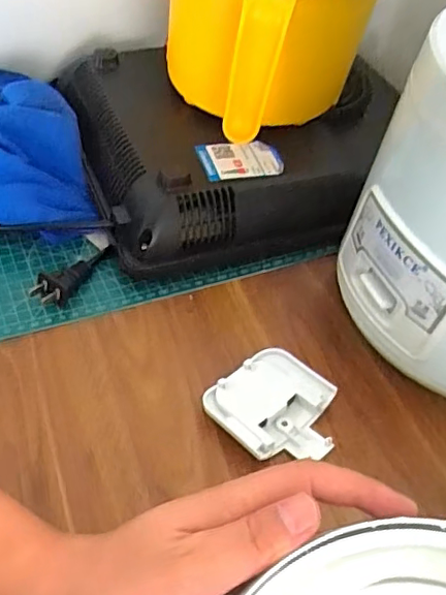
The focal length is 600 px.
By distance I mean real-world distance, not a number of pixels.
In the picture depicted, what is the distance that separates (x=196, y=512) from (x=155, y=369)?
160 mm

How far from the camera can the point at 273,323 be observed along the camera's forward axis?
0.446 m

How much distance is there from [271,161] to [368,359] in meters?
0.173

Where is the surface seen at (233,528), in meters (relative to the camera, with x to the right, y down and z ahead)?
(0.004, 0.099, 0.255)

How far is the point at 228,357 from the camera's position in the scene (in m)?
0.420

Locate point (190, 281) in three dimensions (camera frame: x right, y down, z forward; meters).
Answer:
(-0.026, -0.012, 0.466)

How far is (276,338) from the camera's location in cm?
43.8

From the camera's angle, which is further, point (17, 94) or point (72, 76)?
point (72, 76)

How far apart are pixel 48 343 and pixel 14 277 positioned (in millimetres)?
67

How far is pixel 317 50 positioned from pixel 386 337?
8.83 inches

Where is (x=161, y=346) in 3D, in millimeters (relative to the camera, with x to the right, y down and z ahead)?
(-44, 35, 421)

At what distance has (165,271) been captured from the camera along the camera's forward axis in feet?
1.506

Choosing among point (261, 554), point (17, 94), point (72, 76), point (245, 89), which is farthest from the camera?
point (72, 76)

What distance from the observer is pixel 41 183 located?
18.51 inches

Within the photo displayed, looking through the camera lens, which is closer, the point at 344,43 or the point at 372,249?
the point at 372,249

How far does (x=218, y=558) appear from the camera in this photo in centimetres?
24.6

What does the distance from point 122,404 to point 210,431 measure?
0.061m

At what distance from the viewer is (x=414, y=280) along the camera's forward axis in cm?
37.0

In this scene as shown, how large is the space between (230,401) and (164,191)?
16.2 centimetres

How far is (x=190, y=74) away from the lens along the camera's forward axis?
492mm

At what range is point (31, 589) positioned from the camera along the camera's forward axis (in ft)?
0.810

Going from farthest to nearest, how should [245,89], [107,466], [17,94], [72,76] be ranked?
[72,76] → [17,94] → [245,89] → [107,466]

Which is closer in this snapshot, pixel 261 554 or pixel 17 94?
pixel 261 554
